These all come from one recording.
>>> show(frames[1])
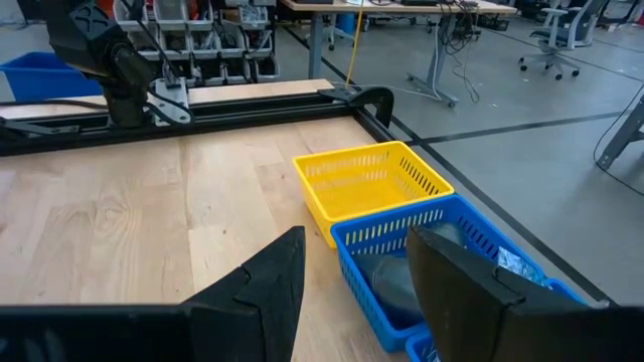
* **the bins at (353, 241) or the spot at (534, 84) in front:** The bins at (353, 241)
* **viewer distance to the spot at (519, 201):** 1.8 m
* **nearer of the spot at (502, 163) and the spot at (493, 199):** The spot at (493, 199)
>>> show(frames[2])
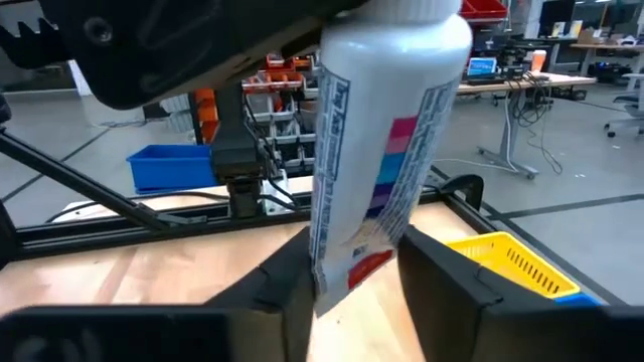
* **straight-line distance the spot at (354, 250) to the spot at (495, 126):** 4.4 m
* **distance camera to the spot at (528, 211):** 2.2 m
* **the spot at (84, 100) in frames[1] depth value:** 0.6 m
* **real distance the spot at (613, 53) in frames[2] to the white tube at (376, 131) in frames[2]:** 6.3 m
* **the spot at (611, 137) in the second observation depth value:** 3.5 m
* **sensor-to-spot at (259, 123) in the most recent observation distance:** 2.1 m
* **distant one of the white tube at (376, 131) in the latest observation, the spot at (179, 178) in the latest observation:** The spot at (179, 178) in the latest observation
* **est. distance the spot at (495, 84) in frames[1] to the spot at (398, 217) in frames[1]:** 3.6 m
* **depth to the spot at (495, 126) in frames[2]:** 3.9 m
